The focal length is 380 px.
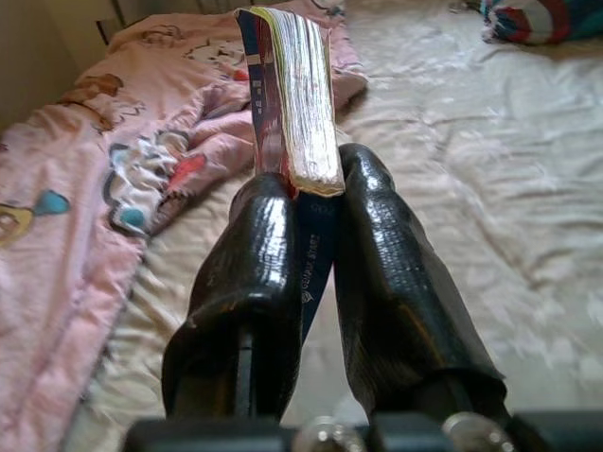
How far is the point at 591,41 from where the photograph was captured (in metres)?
0.783

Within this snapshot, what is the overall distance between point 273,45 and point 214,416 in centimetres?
9.2

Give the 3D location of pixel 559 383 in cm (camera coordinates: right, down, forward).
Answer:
(20.4, 12.4, 29.7)

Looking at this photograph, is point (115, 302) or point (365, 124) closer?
point (115, 302)

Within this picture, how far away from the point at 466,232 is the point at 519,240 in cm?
5.5

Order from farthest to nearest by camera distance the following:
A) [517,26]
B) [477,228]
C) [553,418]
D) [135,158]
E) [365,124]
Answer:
[517,26] > [365,124] > [135,158] > [477,228] > [553,418]

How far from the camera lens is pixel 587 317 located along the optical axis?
1.109 feet

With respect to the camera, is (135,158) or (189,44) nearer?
(135,158)

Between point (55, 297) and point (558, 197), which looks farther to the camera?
point (558, 197)

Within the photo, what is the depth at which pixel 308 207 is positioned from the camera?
0.077m

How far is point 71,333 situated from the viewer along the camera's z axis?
1.139ft

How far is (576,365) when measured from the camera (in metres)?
0.306

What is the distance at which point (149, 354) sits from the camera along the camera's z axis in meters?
0.344

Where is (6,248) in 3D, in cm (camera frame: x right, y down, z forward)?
(-32.2, 2.4, 40.7)

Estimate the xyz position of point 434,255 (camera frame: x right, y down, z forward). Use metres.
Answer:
(0.024, 0.005, 0.069)

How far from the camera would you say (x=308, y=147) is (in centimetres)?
8.4

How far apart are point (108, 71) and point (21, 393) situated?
82.3 centimetres

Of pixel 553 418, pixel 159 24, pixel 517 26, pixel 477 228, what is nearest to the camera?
pixel 553 418

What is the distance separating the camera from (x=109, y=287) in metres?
0.387

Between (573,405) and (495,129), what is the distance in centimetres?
43.6

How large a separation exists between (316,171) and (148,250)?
0.418m

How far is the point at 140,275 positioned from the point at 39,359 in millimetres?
120

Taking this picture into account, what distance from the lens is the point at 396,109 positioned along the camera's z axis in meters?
0.674
